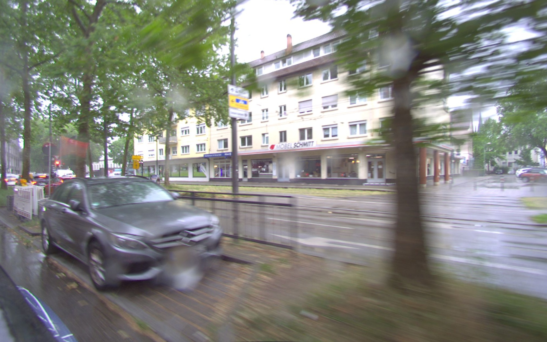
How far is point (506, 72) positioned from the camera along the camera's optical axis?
253 cm

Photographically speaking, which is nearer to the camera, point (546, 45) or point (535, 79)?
point (546, 45)

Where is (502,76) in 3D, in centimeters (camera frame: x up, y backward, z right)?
(86, -270, 222)

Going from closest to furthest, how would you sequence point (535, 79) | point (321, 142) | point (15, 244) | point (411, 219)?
point (535, 79) → point (411, 219) → point (15, 244) → point (321, 142)

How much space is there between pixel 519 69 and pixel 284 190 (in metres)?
21.8

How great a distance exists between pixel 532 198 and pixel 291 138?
19987mm

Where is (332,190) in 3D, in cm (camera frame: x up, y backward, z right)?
(-155, -2176, 484)

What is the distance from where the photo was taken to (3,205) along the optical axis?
14.1 meters

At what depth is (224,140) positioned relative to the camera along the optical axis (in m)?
37.5

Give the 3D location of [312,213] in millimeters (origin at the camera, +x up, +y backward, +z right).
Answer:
(-1531, -10286, 1577)

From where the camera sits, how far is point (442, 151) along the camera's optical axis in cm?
2658

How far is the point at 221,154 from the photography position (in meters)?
38.0

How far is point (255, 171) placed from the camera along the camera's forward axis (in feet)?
123

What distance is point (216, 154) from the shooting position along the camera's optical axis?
38.7 m

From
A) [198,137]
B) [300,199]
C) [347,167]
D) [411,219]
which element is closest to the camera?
[411,219]

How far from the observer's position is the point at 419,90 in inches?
108

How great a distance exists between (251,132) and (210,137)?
7760mm

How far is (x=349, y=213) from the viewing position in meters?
10.2

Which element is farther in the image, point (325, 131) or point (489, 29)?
point (325, 131)

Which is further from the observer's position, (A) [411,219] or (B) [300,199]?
(B) [300,199]

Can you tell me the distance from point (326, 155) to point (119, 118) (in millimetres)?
21356

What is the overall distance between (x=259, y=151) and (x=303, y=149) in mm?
6085

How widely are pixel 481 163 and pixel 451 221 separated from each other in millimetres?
72093
